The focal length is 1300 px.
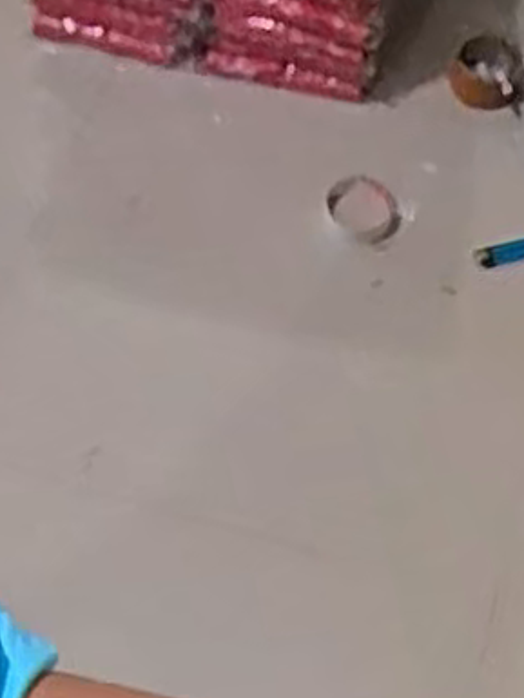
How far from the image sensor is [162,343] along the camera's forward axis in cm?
140.3

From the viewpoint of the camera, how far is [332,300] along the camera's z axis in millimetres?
1431

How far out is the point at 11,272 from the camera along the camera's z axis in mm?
1438

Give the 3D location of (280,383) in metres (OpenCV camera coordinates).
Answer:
(0.019, 0.037, 1.377)

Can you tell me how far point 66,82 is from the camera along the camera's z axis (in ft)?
5.245

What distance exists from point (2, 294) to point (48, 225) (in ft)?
0.370

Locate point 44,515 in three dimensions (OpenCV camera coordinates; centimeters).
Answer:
(-20.7, 15.9, 123.7)

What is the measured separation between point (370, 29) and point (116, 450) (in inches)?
22.64

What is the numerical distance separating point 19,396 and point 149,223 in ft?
0.941

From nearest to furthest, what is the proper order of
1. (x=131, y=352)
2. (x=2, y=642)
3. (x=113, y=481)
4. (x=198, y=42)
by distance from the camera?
(x=2, y=642) → (x=113, y=481) → (x=131, y=352) → (x=198, y=42)

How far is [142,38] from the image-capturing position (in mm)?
1550

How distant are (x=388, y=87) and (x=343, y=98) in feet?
0.183

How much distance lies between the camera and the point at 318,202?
4.887 feet

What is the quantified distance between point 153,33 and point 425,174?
0.360 meters

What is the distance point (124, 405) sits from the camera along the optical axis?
132.3 centimetres

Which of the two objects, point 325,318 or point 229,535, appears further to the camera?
point 325,318

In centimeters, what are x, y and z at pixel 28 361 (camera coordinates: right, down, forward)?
(-24.3, 1.4, 135.7)

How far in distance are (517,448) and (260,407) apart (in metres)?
0.270

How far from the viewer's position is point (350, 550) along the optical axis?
1.269 metres

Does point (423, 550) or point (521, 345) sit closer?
point (423, 550)

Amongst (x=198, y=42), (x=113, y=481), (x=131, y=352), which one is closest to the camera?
(x=113, y=481)

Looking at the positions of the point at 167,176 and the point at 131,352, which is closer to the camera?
the point at 131,352

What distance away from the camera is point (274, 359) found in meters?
1.398
